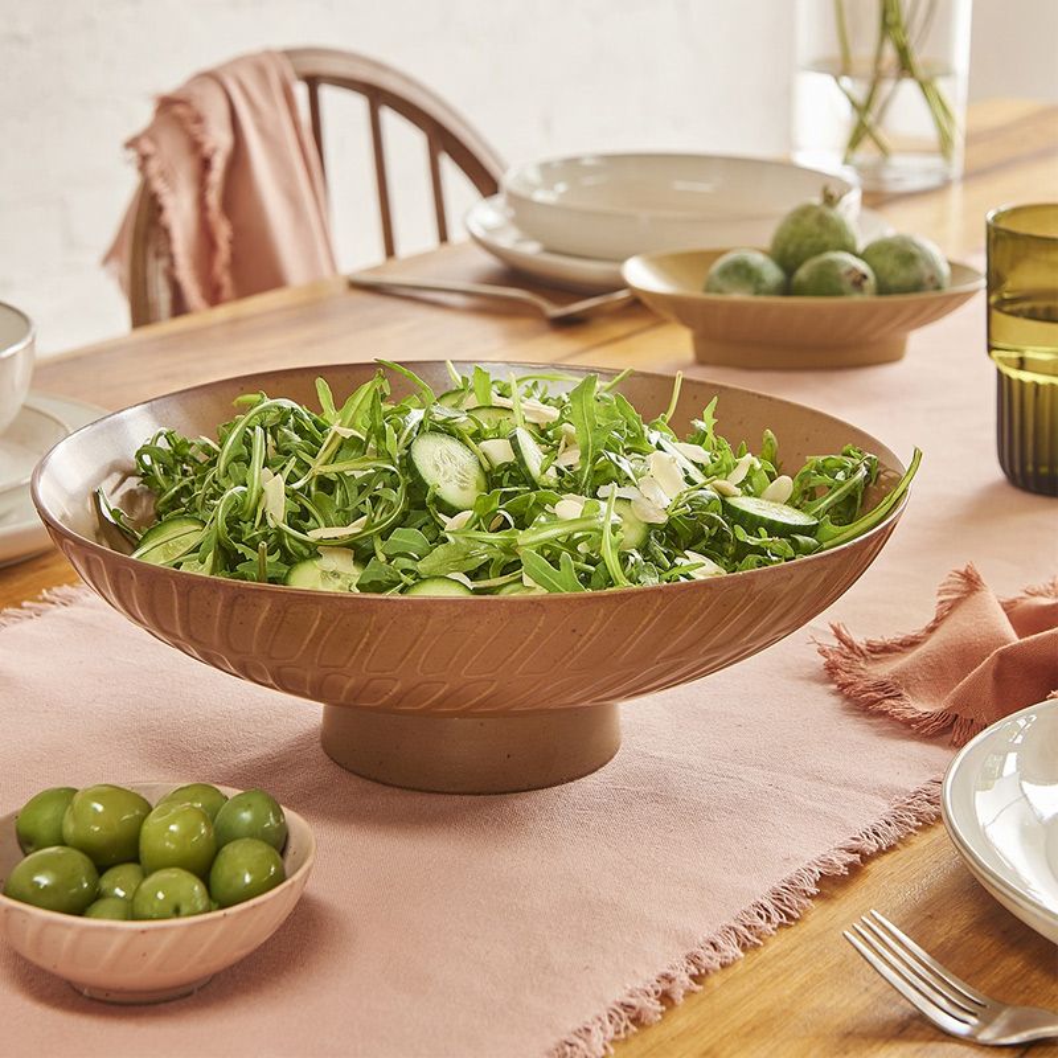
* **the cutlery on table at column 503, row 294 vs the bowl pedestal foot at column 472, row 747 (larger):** the cutlery on table
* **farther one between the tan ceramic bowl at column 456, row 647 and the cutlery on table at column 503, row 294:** the cutlery on table
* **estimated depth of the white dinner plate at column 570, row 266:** 1.62 m
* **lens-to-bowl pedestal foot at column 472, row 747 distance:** 1.02 m
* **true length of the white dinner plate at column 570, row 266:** 0.26 m
